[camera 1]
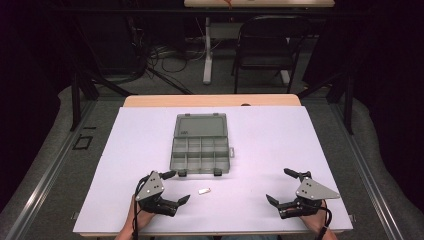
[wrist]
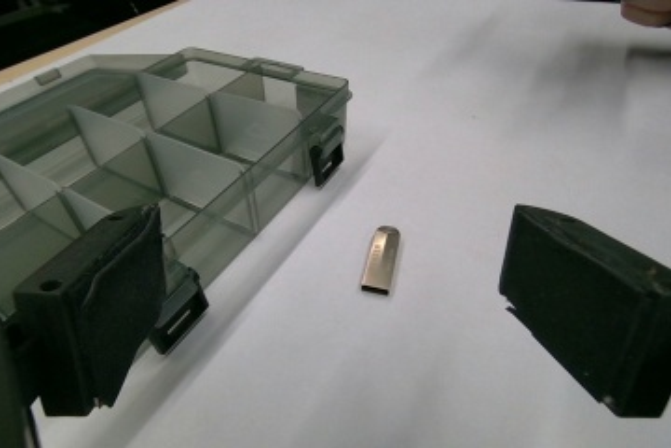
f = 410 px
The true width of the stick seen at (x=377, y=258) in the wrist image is 1.3 centimetres.
